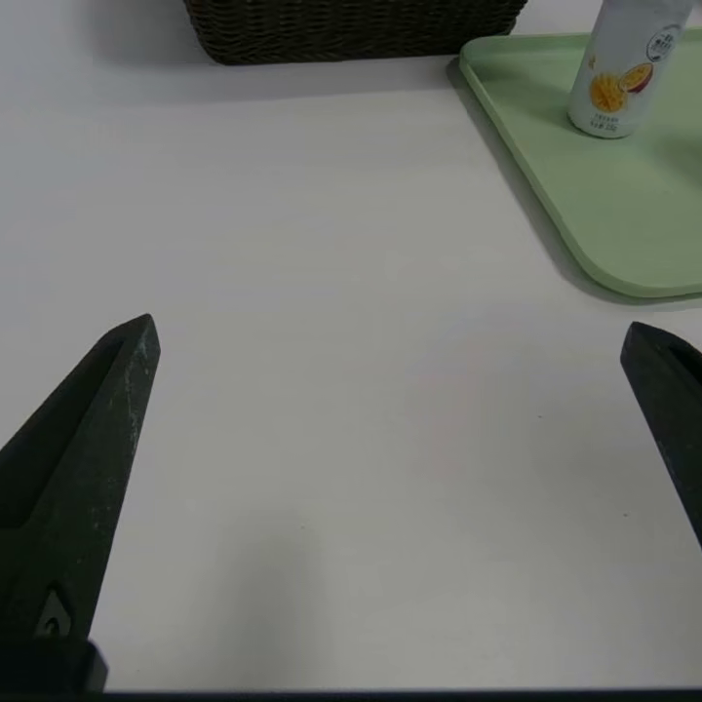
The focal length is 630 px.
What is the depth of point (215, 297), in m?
0.316
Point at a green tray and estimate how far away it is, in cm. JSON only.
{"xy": [669, 232], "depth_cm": 35.9}
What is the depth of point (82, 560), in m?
0.085
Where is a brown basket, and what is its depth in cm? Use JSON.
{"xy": [253, 30], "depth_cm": 43.5}
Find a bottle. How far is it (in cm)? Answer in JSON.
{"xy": [639, 27], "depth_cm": 35.7}
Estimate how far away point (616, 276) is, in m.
0.320
